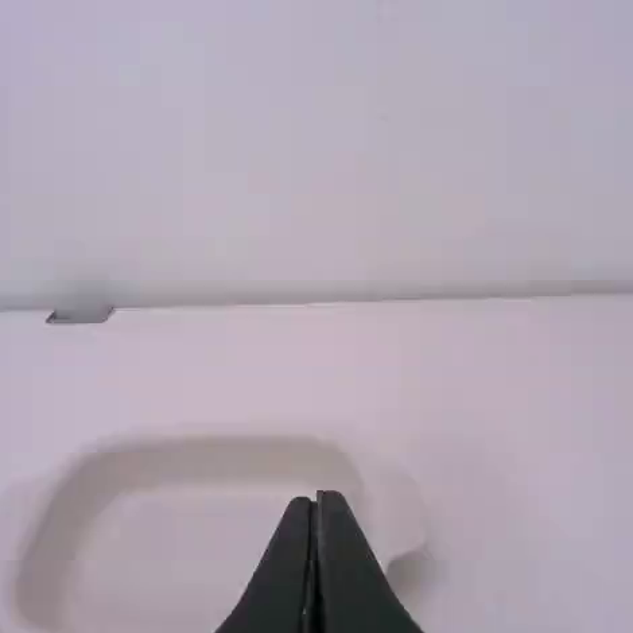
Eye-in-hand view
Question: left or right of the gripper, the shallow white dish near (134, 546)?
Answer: Hmm, left.

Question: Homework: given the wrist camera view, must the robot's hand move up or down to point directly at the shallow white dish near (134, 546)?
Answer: Down, in the camera frame.

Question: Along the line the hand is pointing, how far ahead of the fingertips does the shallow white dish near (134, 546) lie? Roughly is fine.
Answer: Approximately 6 inches.

